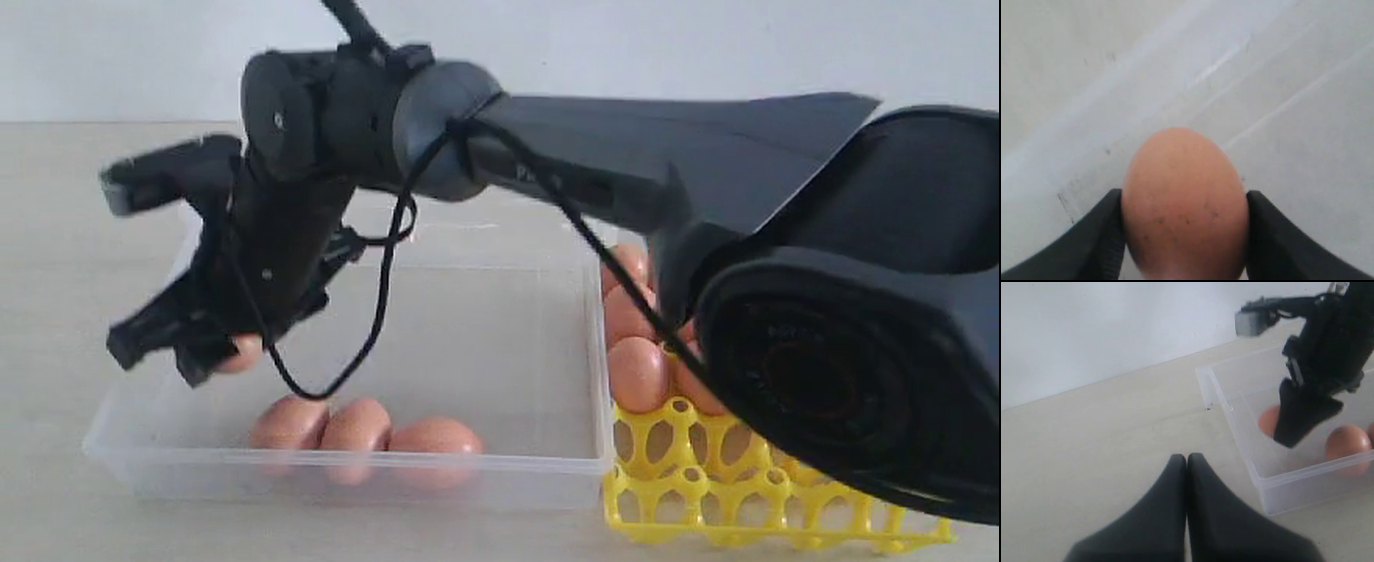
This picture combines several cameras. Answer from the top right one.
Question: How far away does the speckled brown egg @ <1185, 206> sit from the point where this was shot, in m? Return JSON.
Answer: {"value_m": 0.098}

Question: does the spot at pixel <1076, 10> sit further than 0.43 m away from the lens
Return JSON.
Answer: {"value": false}

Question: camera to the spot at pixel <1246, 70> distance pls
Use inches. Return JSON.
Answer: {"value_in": 6.6}

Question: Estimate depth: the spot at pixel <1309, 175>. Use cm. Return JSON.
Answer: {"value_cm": 16.2}

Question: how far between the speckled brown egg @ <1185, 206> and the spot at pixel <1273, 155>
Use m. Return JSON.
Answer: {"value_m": 0.081}

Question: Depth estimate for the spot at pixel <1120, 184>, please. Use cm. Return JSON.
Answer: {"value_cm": 18.1}

